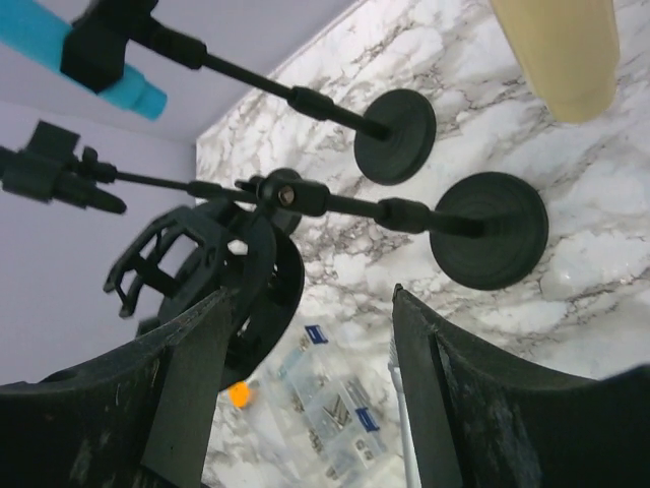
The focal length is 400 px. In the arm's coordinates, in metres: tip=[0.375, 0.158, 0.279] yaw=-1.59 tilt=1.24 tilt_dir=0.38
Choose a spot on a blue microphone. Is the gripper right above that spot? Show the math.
Blue microphone: pixel (33, 31)
Where the gripper would land: (562, 307)
Offset right in the image ~ -0.152 m
Offset up in the image ~ 0.162 m
Image right, in the arm's axes = (cos(yaw), sin(yaw)) = (cos(-1.59), sin(-1.59)) = (-0.019, -1.000)
Image up, in the arm's axes = (-sin(yaw), cos(yaw)) = (1.000, -0.019)
Move = offset right * image right + offset up * image up = -0.152 * (-0.019, -1.000) + 0.162 * (1.000, -0.019) = (0.165, 0.149) m
Goal = tip + move = (0.375, 0.158) + (0.165, 0.149) = (0.540, 0.307) m
Distance to move = sqrt(0.165**2 + 0.149**2) = 0.222 m
Lined up (within 0.02 m)? 0.222 >= 0.02, so no
